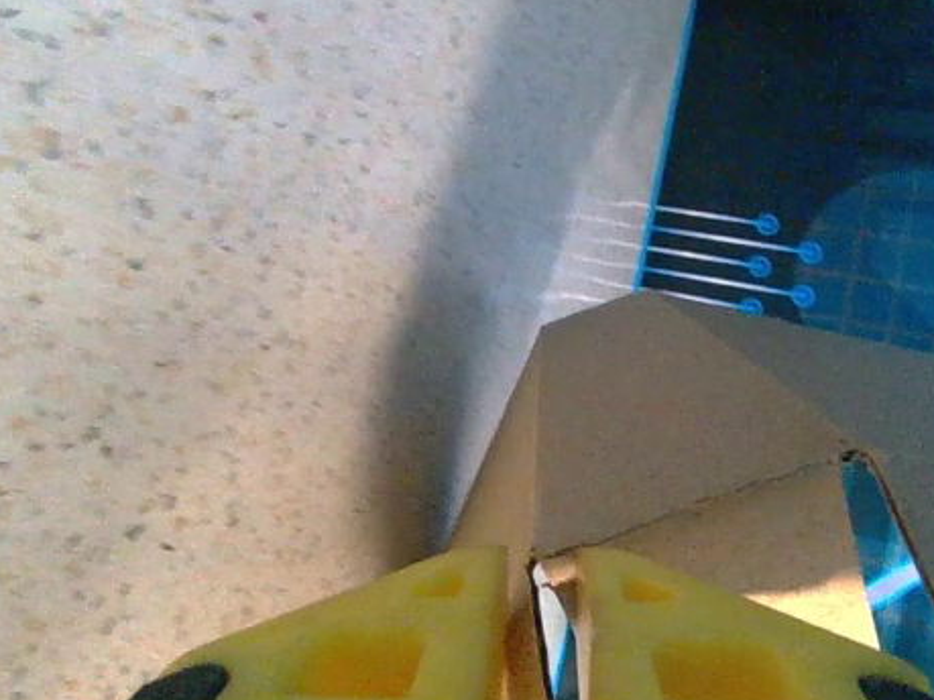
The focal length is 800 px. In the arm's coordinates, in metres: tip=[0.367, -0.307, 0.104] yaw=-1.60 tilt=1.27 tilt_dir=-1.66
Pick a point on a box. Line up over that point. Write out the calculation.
Box: at (676, 432)
Going straight down, the gripper lands at: (543, 591)
Gap right in the picture ≈ 0.052 m
Gap up in the picture ≈ -0.014 m (measured parallel to the ground, though from here the point appears above the landing spot)
Picture right, in the arm's axes = (cos(yaw), sin(yaw)) = (cos(-1.60), sin(-1.60)) = (-0.029, -1.000)
Picture up, in the arm's axes = (-sin(yaw), cos(yaw)) = (1.000, -0.029)
Move = gap right * picture right + gap up * picture up = 0.052 * (-0.029, -1.000) + (-0.014) * (1.000, -0.029) = (-0.016, -0.052) m
Goal = tip + move = (0.367, -0.307) + (-0.016, -0.052) = (0.351, -0.359) m
Distance to move = sqrt((-0.016)^2 + (-0.052)^2) = 0.054 m
Lined up to begin with (within 0.02 m)? 0.054 >= 0.02, so no
